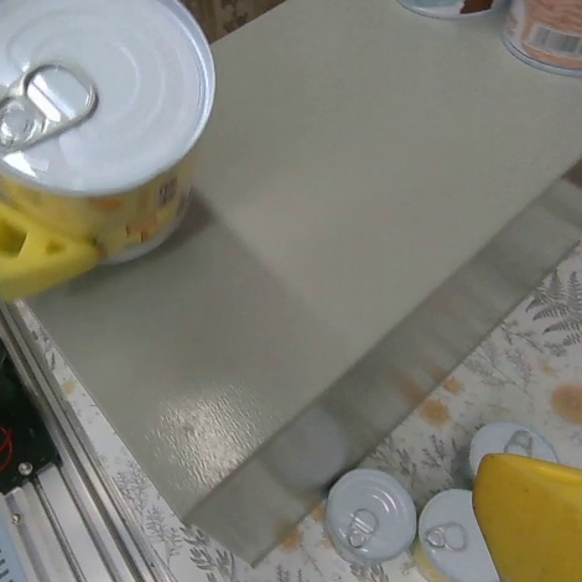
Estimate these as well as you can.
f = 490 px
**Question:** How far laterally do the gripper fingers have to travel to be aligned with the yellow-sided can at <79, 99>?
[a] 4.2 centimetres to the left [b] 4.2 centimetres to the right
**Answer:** a

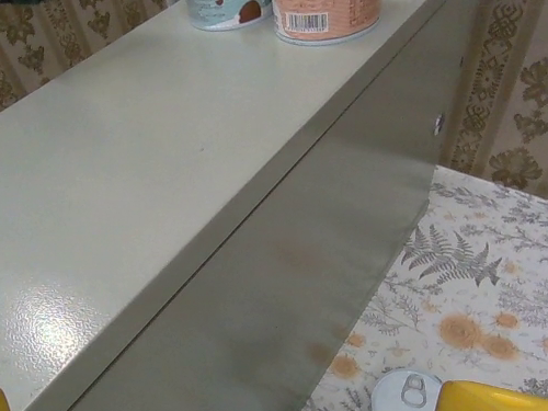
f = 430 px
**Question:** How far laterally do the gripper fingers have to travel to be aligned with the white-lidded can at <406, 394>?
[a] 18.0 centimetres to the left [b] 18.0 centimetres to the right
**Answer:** b

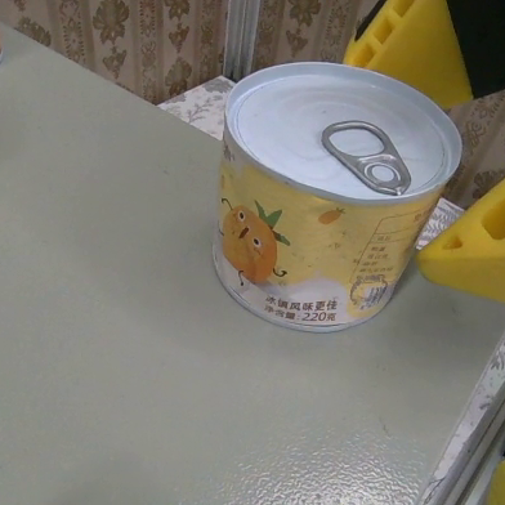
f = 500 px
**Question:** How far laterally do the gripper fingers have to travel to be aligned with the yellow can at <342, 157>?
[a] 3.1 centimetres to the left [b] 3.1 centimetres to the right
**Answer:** b

